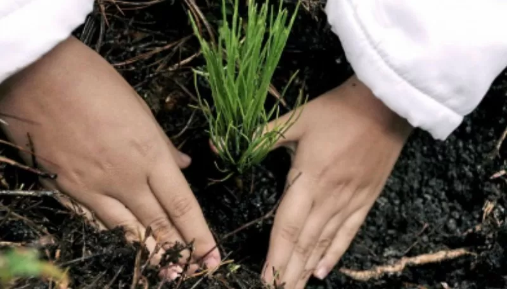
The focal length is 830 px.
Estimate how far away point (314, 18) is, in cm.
55.8
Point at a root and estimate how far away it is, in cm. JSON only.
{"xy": [404, 263], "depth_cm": 55.7}
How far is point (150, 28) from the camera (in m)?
0.566
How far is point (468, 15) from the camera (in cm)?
47.3
